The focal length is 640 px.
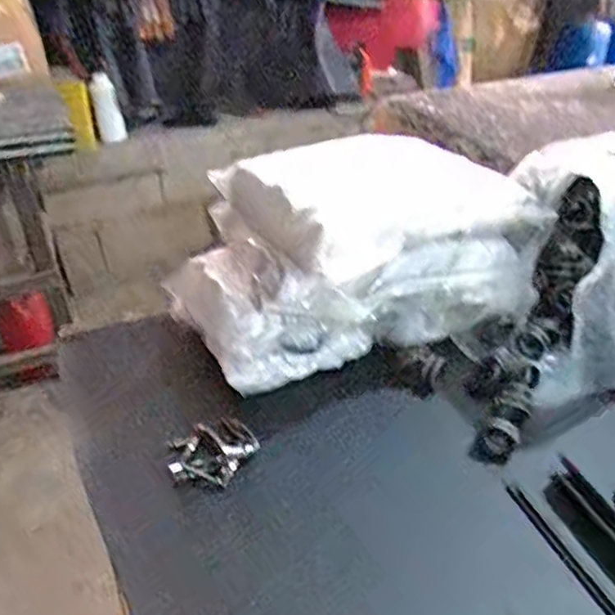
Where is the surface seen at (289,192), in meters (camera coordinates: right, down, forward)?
(-0.016, -0.106, 0.585)

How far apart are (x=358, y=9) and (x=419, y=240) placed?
2.115 metres

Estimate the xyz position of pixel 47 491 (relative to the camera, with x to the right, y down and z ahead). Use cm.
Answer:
(-60.9, 43.0, 149.6)

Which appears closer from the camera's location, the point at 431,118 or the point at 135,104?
the point at 431,118

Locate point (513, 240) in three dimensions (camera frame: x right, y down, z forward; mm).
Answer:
(207, -68, 636)

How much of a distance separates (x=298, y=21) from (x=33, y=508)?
1.817m

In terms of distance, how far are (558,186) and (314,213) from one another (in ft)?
0.828

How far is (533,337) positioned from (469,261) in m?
0.124

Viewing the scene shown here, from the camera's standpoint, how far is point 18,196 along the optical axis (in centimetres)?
155.1

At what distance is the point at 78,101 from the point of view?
210.2 cm

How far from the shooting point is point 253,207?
0.625 metres

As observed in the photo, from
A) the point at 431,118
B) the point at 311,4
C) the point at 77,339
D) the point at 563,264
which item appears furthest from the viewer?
the point at 311,4

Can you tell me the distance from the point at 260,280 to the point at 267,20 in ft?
6.388

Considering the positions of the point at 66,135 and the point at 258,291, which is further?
the point at 66,135

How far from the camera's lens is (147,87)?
7.270 feet

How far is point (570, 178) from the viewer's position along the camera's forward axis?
61.2cm

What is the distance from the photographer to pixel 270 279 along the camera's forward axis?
56.5 centimetres

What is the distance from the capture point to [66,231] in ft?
6.456

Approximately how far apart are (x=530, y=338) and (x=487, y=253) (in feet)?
0.387

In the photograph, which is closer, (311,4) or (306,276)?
(306,276)

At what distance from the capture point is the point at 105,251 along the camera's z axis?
89.59 inches

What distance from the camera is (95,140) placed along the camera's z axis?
2.157 m

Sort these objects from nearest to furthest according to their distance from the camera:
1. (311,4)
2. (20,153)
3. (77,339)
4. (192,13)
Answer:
(77,339) → (20,153) → (192,13) → (311,4)
